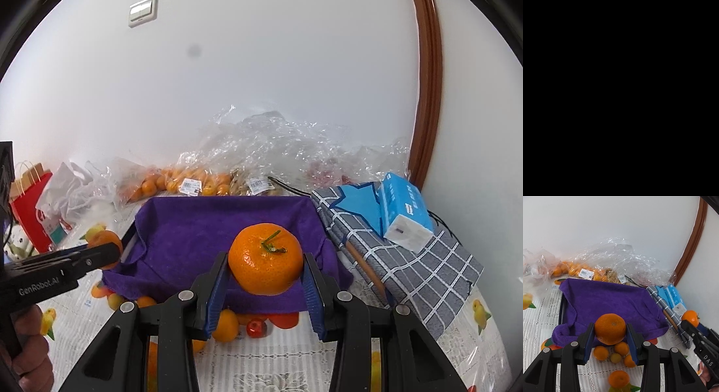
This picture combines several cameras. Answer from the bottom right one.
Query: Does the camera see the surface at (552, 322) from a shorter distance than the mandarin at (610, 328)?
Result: No
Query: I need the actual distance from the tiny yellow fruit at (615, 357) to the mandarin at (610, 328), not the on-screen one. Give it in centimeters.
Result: 11.9
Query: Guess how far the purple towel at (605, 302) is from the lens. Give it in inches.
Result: 12.1
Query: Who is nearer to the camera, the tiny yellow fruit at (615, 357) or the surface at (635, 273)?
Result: tiny yellow fruit at (615, 357)
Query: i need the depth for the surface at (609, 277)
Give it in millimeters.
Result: 405
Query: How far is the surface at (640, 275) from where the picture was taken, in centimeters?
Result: 50.4
